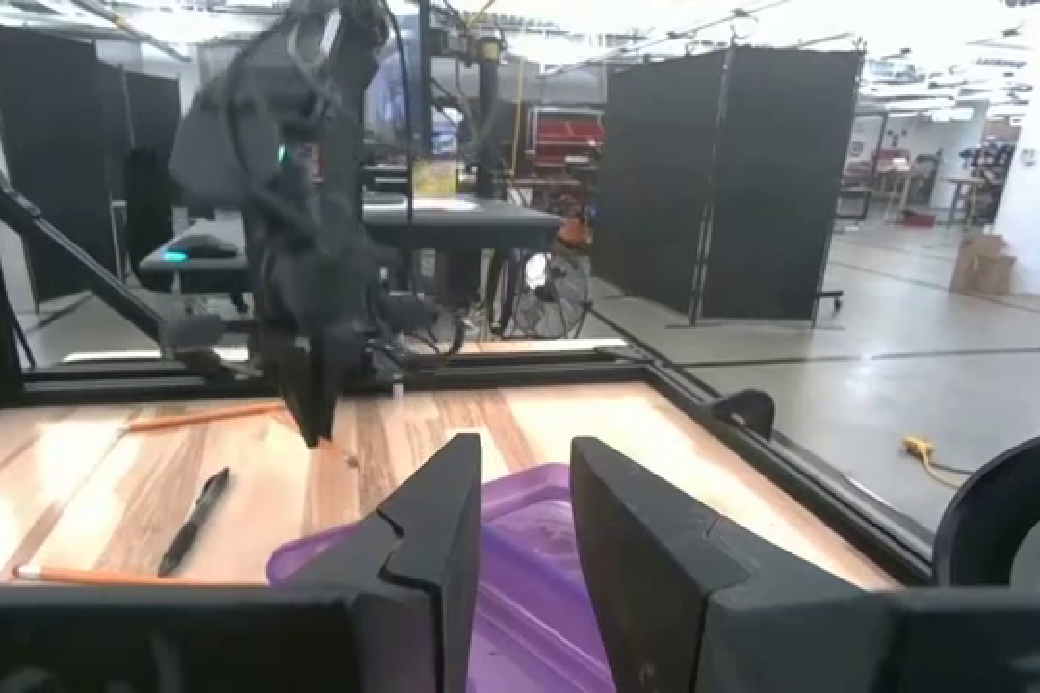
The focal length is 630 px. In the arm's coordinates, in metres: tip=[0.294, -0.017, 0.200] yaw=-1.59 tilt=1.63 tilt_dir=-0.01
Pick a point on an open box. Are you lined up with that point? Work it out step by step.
Open box: pixel (513, 559)
Spot straight below the gripper: below the image
Offset right in the image: about 0.029 m
Offset up in the image: about 0.242 m
Image right, in the arm's axes = (cos(yaw), sin(yaw)) = (cos(-1.59), sin(-1.59)) = (-0.019, -1.000)
Image up, in the arm's axes = (-sin(yaw), cos(yaw)) = (1.000, -0.019)
Move = offset right * image right + offset up * image up = 0.029 * (-0.019, -1.000) + 0.242 * (1.000, -0.019) = (0.241, -0.034) m
Goal = tip + move = (0.294, -0.017) + (0.241, -0.034) = (0.535, -0.051) m
Length of the move = sqrt(0.241^2 + (-0.034)^2) = 0.243 m
Lined up (within 0.02 m)? 0.243 >= 0.02, so no
